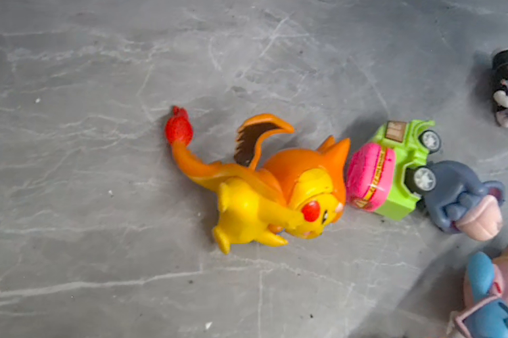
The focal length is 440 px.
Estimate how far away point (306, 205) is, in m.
0.184
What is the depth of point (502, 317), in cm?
19.2
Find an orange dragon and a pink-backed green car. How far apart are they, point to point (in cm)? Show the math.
Orange dragon: at (287, 197), depth ≈ 18.1 cm
Pink-backed green car: at (388, 174), depth ≈ 21.0 cm
Offset across the image ≈ 5.2 cm
Depth offset = 21.0 − 18.1 = 2.9 cm
Distance = √(offset across the image² + depth offset²) = √(5.2² + 2.9²) = 6.0 cm
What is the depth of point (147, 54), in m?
0.224
